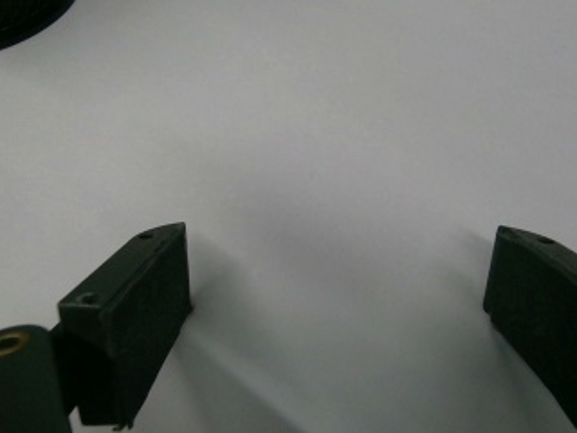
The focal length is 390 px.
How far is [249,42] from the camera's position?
151 millimetres

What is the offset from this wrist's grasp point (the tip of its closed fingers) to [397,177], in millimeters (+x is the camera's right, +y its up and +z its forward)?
(22, 18, 9)

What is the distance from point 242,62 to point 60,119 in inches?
2.61

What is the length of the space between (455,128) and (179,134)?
92 mm

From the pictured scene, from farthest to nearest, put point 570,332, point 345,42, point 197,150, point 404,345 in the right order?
point 345,42, point 197,150, point 404,345, point 570,332

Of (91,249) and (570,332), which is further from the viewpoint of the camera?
(91,249)

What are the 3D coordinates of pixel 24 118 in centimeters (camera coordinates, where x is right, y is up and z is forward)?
(-9.0, 3.4, 13.5)

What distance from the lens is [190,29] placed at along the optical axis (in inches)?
6.13

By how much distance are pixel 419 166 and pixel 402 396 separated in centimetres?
6.7

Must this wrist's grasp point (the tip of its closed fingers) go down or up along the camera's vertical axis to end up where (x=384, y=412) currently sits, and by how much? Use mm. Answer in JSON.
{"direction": "down", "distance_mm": 39}

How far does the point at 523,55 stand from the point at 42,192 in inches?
6.92

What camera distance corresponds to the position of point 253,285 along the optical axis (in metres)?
0.106

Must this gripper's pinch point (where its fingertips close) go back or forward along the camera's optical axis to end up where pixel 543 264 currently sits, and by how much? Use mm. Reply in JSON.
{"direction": "back", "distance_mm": 44}

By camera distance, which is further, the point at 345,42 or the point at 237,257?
the point at 345,42

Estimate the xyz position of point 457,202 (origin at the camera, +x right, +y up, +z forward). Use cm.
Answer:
(5.1, 0.4, 11.7)

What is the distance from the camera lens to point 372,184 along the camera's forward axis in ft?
0.394

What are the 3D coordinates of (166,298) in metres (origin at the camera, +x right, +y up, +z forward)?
(-0.024, -0.016, 0.078)

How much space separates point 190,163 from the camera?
12.5 cm

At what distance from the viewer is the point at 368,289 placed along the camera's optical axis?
0.105 metres

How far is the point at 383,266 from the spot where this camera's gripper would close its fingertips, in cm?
1.7

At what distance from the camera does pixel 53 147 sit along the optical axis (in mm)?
129

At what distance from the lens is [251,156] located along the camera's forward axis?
126mm

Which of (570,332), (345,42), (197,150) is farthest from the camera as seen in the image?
(345,42)

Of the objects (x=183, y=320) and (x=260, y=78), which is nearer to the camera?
(x=183, y=320)

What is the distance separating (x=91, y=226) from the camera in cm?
11.5

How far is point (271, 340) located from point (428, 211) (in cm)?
5.8

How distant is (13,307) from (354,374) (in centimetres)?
9.0
